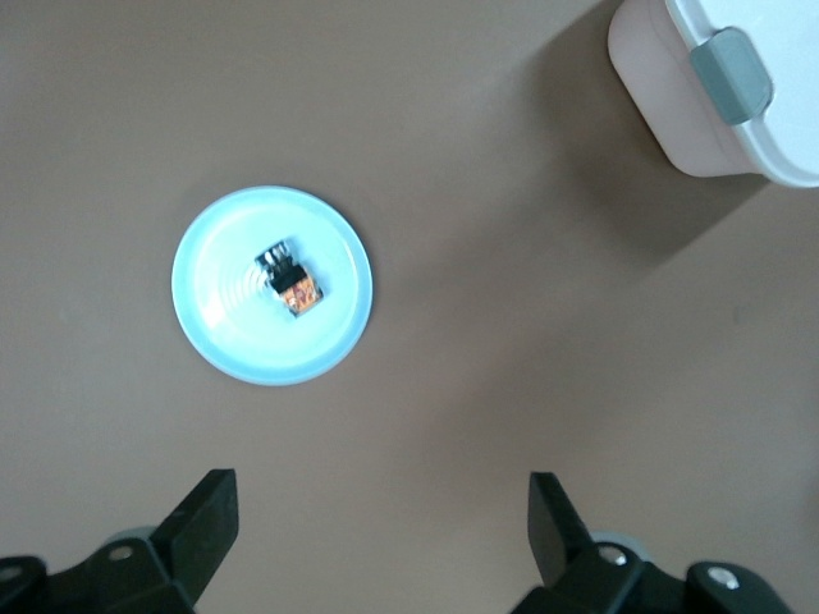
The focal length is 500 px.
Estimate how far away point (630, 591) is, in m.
0.095
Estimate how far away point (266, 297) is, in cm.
48.2
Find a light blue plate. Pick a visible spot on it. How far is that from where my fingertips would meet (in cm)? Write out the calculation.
Where the fingertips would meet: at (382, 500), depth: about 16.4 cm
Light blue plate: at (234, 320), depth: about 48.0 cm
Forward = object depth - fingertip depth = 48.0 - 16.4 = 31.6 cm
Right of the fingertips: about -16.3 cm
Down from the fingertips: about -5.5 cm
Distance = sqrt(forward^2 + right^2 + down^2) = sqrt(31.6^2 + (-16.3)^2 + (-5.5)^2) = 36.0 cm
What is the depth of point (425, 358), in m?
0.513
